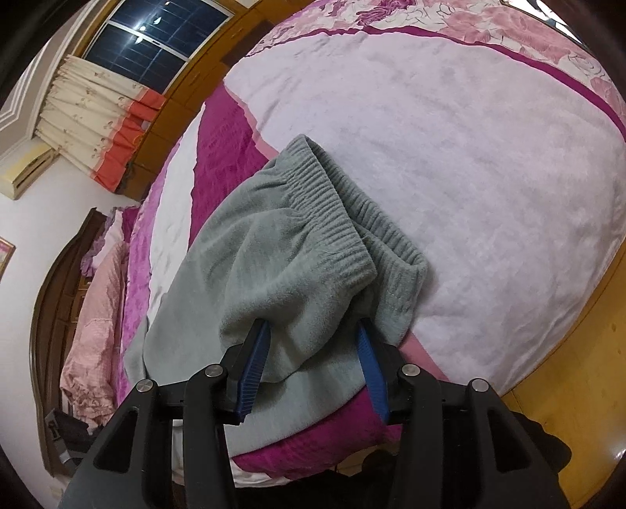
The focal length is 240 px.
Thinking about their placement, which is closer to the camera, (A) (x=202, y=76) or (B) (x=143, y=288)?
(B) (x=143, y=288)

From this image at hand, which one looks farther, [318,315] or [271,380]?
[271,380]

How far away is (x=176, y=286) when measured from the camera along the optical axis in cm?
20.3

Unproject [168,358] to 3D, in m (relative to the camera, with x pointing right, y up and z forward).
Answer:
(-0.170, -0.111, 0.229)

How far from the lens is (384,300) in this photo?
108 millimetres

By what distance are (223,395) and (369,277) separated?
0.075 meters

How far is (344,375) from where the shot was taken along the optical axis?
0.114m

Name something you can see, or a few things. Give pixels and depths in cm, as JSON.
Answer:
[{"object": "ribbed waistband", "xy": [333, 204], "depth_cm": 11.9}]

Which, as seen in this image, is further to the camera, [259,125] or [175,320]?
[259,125]

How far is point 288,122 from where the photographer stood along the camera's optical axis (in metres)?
0.228

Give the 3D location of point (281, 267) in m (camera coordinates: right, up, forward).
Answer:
(-0.016, -0.002, 0.121)

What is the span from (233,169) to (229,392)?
0.288 meters

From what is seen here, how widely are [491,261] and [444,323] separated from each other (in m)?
0.035

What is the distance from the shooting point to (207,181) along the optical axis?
0.350m

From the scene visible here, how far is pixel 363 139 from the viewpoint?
0.474ft

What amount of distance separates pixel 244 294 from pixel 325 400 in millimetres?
73

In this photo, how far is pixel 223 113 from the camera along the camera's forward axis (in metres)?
0.500

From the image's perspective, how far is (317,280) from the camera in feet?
0.350
